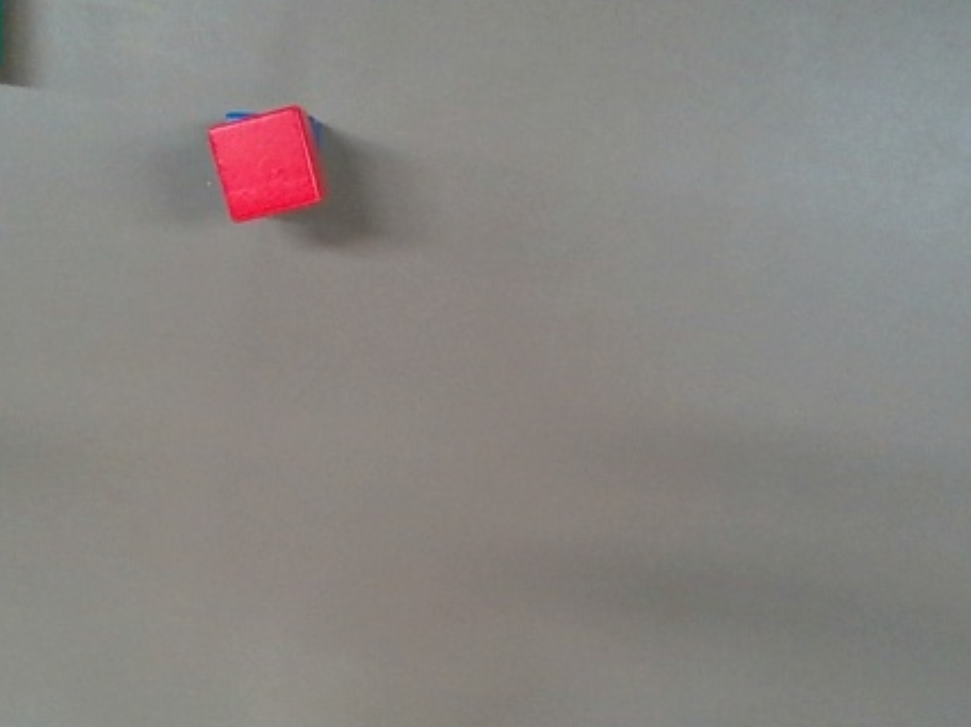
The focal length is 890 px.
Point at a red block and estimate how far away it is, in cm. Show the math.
Pixel: (267, 162)
Opposite edges: (255, 117), (280, 212)
Size in the image = √((280 − 255)² + (212 − 117)²) = 98 px
Real size ≈ 4.9 cm
Depth = focal length × real size / size in the image = 890 × 4.9 / 98 = 44.5 cm
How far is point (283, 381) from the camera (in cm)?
58.9
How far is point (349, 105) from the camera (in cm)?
53.6
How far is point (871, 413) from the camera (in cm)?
57.8
